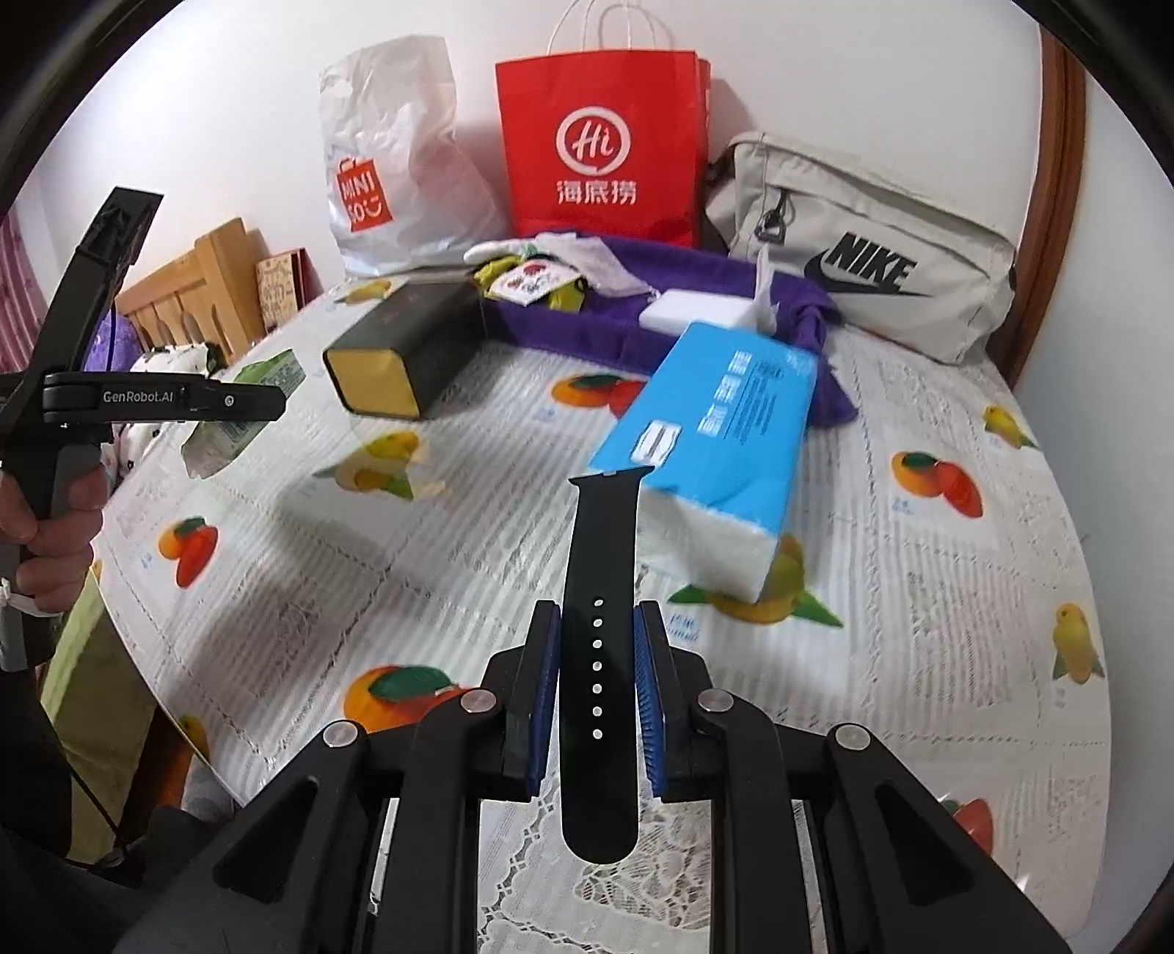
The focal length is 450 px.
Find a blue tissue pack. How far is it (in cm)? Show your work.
Location: (719, 419)
Edge pixels: (619, 420), (791, 483)
Size in the image = sqrt((791 - 619)^2 + (483 - 420)^2) = 183 px
Real size: about 8.4 cm
Depth = focal length * real size / size in the image = 450 * 8.4 / 183 = 20.7 cm
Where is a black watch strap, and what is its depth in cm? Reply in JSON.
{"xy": [596, 693], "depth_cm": 10.9}
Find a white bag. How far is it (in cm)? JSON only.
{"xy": [907, 269], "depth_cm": 33.0}
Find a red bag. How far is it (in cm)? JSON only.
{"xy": [605, 133], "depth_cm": 37.7}
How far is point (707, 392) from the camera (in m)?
0.219
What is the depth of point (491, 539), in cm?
23.5
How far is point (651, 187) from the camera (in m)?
0.416
